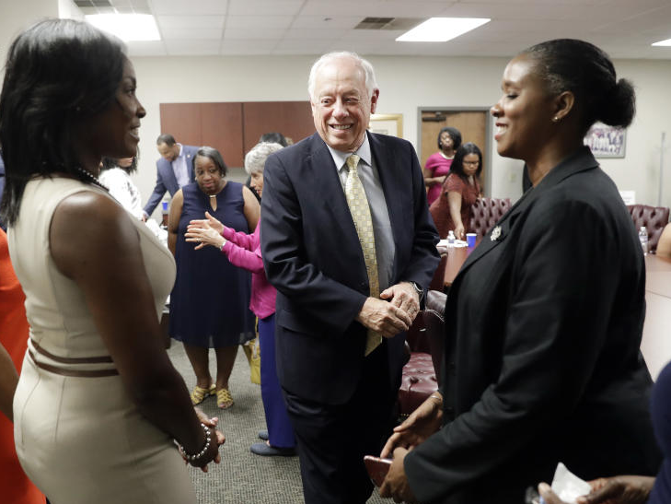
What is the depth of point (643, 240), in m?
4.40
